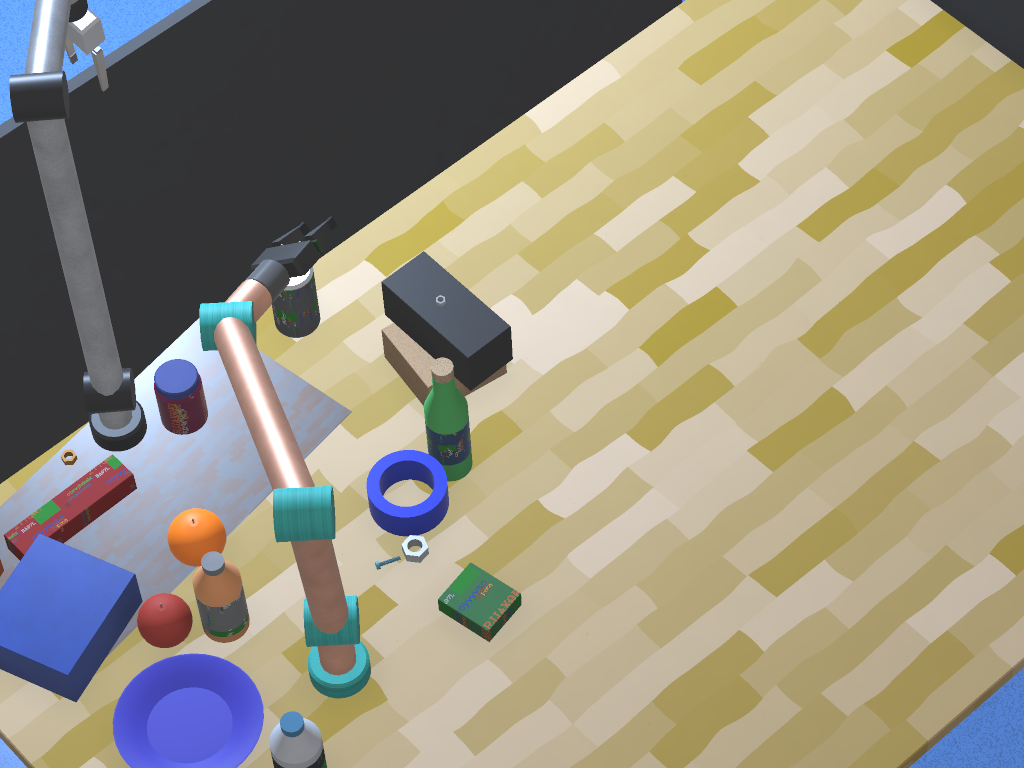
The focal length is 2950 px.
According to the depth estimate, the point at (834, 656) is 3.91 m from the camera.
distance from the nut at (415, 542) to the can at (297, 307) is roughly 0.40 m
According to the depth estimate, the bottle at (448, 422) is 3.98 m from the camera.
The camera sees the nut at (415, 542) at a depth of 4.03 m.
